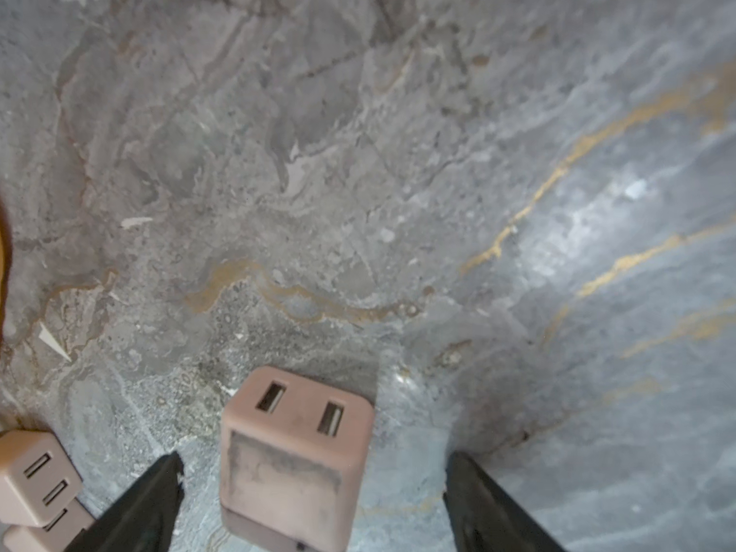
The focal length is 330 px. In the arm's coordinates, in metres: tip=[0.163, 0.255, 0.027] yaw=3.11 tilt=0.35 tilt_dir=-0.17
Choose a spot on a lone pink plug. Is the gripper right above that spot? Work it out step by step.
Lone pink plug: at (289, 470)
Where the gripper would land: (323, 475)
Offset right in the image ≈ -0.006 m
Offset up in the image ≈ 0.009 m
Image right, in the arm's axes = (cos(yaw), sin(yaw)) = (cos(3.11), sin(3.11)) = (-1.000, 0.032)
Image up, in the arm's axes = (-sin(yaw), cos(yaw)) = (-0.032, -1.000)
Move = offset right × image right + offset up × image up = -0.006 × (-1.000, 0.032) + 0.009 × (-0.032, -1.000) = (0.006, -0.009) m
Target = tip + move = (0.163, 0.255) + (0.006, -0.009) = (0.169, 0.246) m
Length of the move = √(0.006² + (-0.009)²) = 0.011 m
Lined up (within 0.02 m)? 0.011 < 0.02, so yes
